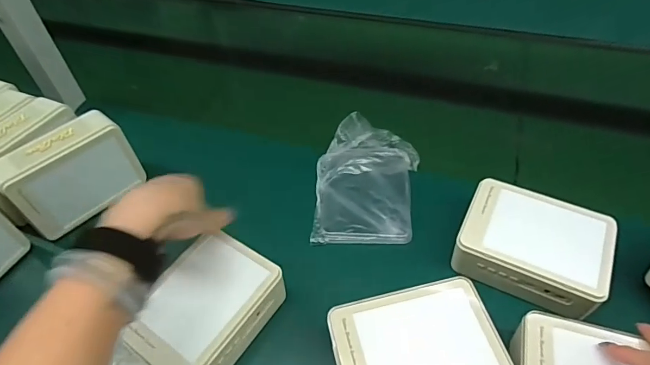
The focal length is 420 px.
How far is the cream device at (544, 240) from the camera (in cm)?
44.2
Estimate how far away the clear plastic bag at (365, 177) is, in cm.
53.6
